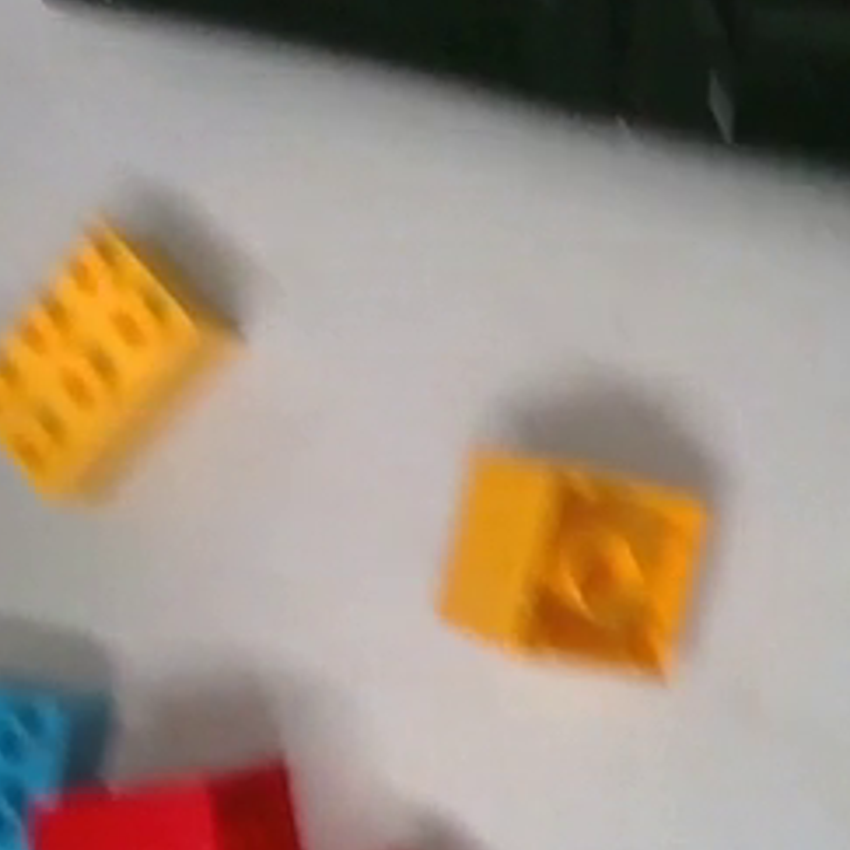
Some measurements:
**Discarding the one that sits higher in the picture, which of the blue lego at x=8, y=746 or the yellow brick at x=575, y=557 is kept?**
the blue lego

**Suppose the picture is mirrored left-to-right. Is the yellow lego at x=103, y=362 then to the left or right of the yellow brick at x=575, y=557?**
right

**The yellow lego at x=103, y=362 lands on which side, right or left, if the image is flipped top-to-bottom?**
left

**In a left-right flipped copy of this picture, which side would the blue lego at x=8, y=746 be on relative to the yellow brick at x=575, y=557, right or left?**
right

